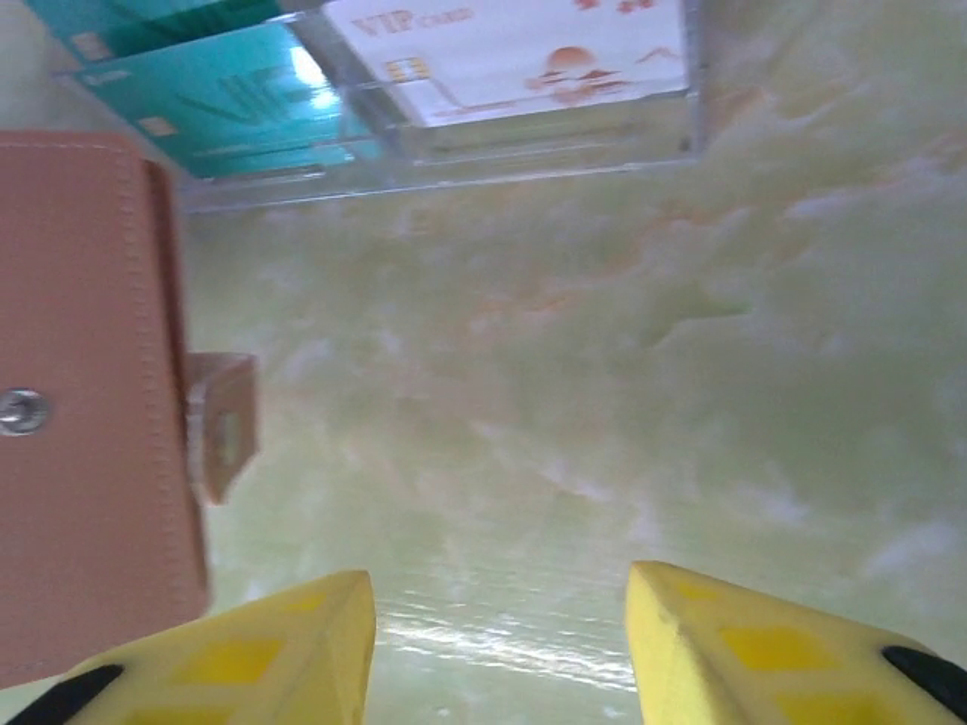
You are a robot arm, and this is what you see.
With columns numbered from the left edge, is the column shift that would bring the round metal snap at x=24, y=411 to the centre negative or positive? -> Positive.
In a 180-degree rotated copy of this photo, is the gripper to the left of the teal card at x=239, y=101? -> Yes.
If the pinkish-brown leather-like card holder at x=126, y=429 slid sideways at a constant speed, which way, right or left, would get it out of the photo later? -> Right.
If the teal card at x=239, y=101 were picked up and set down right beside the round metal snap at x=24, y=411, would it have moved mostly toward the camera or away from the camera? -> Toward the camera.
